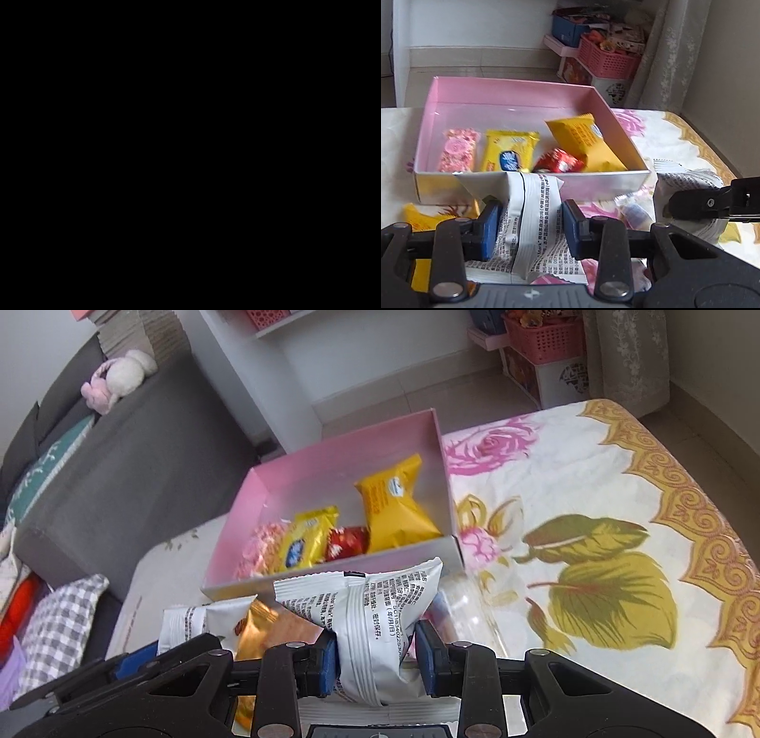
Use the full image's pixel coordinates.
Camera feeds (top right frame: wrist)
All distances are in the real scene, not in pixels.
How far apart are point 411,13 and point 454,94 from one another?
850 mm

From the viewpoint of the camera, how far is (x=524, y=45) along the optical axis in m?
1.241

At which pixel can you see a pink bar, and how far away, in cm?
(459, 148), 28.8 cm

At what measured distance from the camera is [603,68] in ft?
3.301

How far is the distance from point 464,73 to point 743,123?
1135 mm

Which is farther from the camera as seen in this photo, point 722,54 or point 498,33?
point 498,33

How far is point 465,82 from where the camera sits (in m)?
0.380

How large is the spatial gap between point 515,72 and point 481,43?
8.09 inches

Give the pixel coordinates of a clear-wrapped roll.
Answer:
(633,209)

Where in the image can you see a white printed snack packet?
(528,217)

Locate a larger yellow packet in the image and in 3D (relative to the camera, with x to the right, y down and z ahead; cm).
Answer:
(584, 143), at (1.6, -1.2, 33.0)

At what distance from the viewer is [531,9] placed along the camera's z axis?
3.699 feet

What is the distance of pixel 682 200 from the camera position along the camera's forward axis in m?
0.173

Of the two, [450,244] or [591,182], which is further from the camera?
[591,182]

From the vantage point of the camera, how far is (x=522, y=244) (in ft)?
0.444

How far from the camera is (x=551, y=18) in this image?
119.4cm

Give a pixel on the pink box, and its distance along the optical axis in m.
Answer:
(517,90), 0.416 m

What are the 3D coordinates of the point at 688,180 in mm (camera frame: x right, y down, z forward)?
(78, 18, 176)

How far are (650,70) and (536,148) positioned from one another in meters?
0.716

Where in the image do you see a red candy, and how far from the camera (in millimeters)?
(559,160), 301 millimeters

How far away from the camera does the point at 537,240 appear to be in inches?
5.41

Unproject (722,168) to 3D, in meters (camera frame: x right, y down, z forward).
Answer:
(0.281, 0.028, 0.468)
